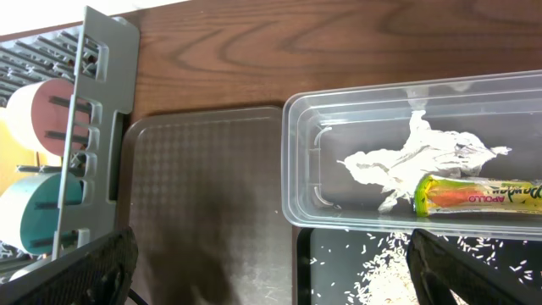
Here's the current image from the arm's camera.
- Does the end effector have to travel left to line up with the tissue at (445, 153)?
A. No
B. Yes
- A.
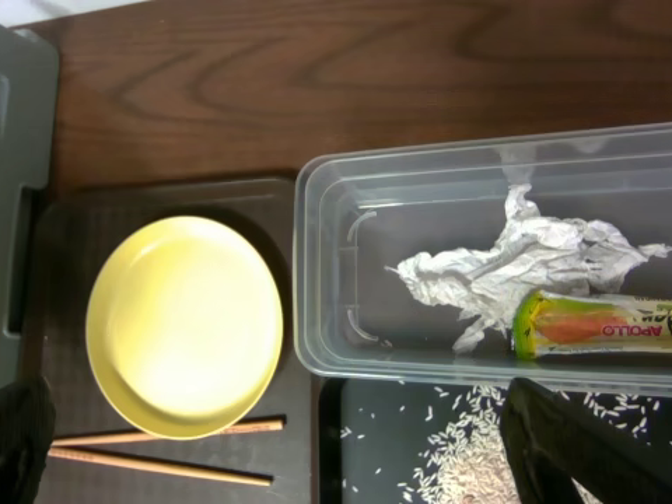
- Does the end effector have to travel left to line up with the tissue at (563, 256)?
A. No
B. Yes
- A.
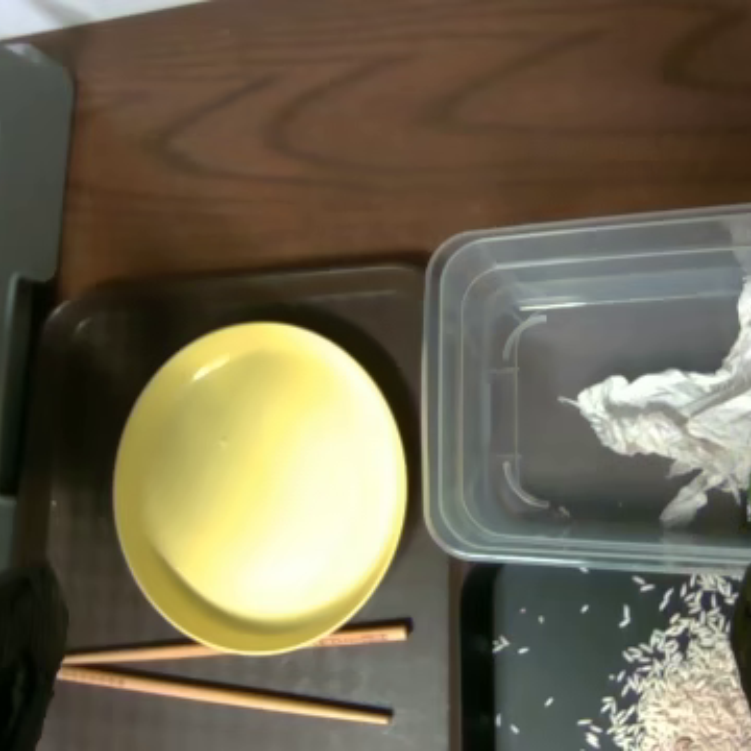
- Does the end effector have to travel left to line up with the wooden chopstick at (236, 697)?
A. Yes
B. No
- A.
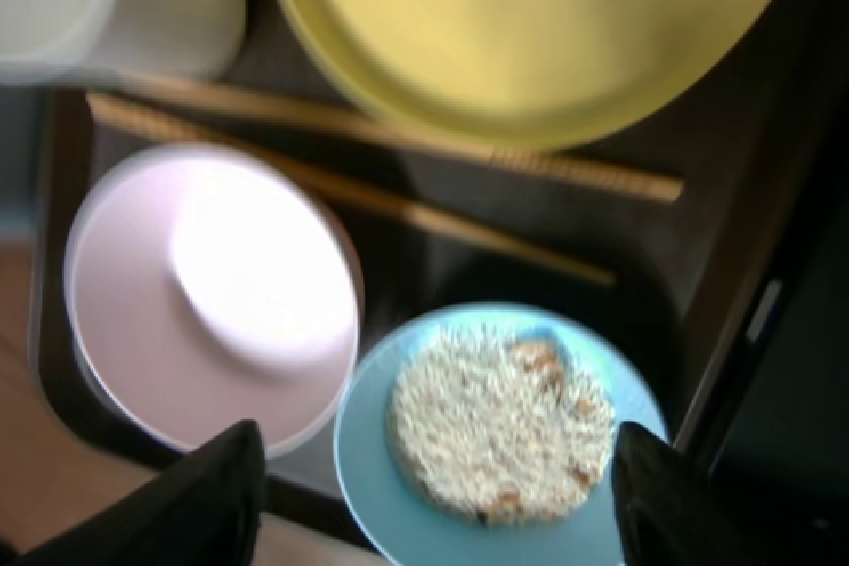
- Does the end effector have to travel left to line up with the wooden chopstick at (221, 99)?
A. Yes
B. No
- A.
